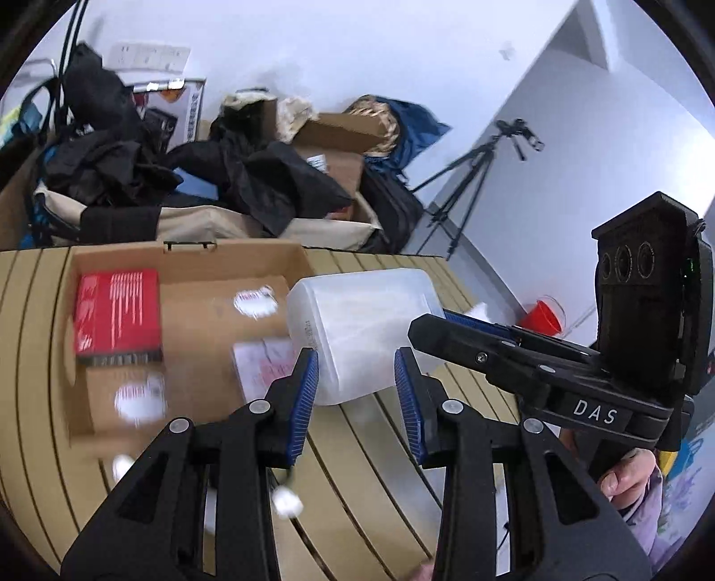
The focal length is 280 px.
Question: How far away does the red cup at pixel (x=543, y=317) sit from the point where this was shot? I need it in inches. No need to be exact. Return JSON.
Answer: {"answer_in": 67}

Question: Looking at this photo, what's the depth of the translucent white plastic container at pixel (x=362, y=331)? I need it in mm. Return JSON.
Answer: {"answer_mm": 138}

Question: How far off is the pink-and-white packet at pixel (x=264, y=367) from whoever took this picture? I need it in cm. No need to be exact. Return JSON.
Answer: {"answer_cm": 28}

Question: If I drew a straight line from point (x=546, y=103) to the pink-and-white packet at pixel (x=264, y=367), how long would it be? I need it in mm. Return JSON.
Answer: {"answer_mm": 2745}

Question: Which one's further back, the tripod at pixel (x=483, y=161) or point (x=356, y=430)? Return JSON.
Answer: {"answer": "tripod at pixel (x=483, y=161)"}

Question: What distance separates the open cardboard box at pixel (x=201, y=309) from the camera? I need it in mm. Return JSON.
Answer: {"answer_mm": 307}

